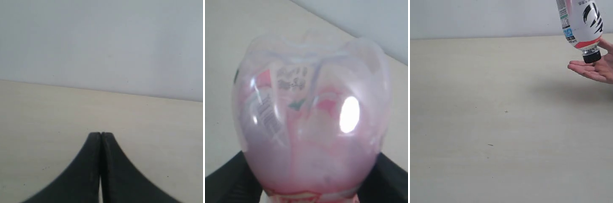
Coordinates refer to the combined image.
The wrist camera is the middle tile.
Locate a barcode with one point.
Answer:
(265, 112)

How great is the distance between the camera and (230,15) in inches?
20.66

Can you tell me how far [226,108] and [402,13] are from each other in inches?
15.64

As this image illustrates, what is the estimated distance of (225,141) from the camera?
42.9cm

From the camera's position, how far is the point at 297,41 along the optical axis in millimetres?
508

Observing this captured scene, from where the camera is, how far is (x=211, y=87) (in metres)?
0.464

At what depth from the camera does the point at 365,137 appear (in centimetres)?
40.1

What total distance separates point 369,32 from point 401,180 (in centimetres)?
45.9

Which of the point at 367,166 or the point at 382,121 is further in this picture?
the point at 382,121

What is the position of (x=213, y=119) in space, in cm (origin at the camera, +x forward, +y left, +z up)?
(44.3, 19.4, -3.6)

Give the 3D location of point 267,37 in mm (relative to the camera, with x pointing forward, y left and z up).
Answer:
(499, 94, 154)

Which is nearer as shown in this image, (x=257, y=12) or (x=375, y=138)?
(x=375, y=138)

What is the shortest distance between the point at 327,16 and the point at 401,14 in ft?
0.628

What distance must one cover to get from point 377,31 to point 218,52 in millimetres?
367

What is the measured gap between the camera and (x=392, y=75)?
48.4 centimetres

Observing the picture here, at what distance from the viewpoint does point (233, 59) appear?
488 millimetres

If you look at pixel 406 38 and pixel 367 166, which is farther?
pixel 406 38

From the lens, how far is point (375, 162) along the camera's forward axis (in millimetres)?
88
